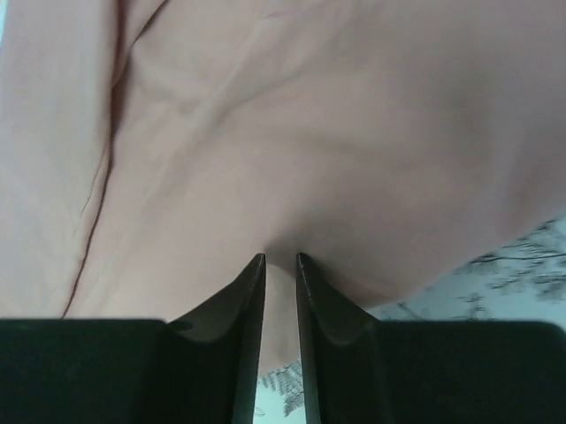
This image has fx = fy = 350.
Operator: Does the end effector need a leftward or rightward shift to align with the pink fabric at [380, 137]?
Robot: right
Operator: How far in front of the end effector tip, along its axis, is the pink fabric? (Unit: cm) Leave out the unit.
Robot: 1.8
